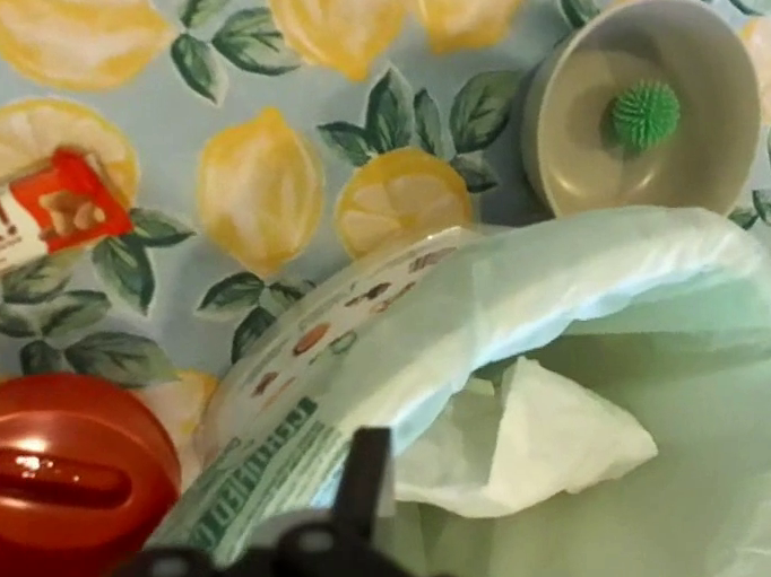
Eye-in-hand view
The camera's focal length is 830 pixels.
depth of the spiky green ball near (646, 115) Close to 48.1 cm.
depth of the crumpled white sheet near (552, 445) Close to 36.2 cm.
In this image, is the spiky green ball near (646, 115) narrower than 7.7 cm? Yes
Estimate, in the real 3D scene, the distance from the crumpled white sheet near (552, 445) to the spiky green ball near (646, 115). The distance is about 22.6 cm.
